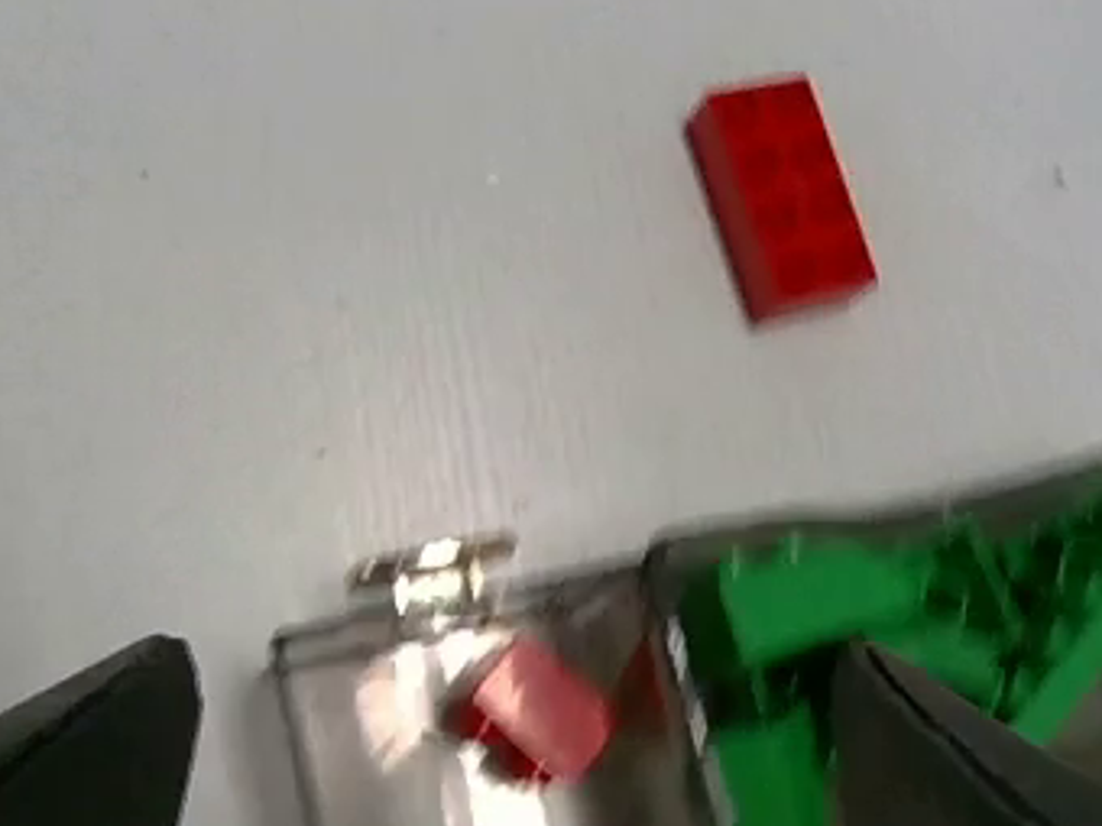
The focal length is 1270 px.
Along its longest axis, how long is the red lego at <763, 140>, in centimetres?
Roughly 6.4 cm at its longest.
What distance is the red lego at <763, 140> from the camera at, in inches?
Looks like 13.7 in.
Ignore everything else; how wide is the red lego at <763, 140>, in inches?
About 1.4 in.
